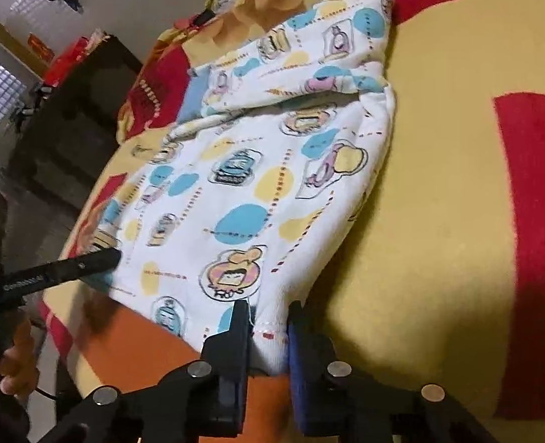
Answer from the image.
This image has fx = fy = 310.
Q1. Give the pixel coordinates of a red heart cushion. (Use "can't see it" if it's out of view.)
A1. can't see it

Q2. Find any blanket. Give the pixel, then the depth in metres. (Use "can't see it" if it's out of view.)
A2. (493, 210), 0.11 m

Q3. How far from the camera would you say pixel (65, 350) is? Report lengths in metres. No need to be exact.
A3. 0.26

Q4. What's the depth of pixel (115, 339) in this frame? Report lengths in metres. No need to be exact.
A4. 0.21

